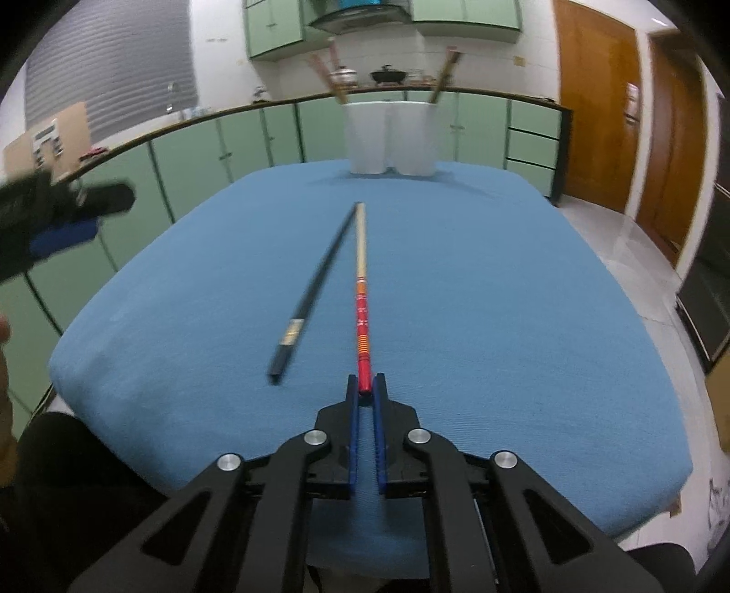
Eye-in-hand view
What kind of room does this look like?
It looks like a kitchen, with green cabinets along the walls and a countertop.
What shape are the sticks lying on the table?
They are long, thin and straight.
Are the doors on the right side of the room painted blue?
No, they're brown.
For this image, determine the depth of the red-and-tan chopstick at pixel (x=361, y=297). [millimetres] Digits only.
178
